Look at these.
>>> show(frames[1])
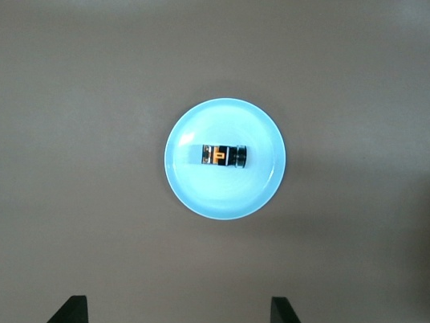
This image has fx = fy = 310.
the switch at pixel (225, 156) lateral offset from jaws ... 2 in right
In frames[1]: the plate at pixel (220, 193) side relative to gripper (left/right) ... Right
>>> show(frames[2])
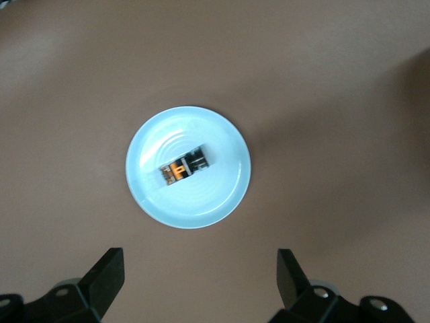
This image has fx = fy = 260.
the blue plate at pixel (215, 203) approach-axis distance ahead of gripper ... 10 in
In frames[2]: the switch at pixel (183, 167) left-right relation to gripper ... Left
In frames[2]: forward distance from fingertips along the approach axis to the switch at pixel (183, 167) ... 8 in
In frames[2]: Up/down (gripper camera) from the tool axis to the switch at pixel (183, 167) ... Up
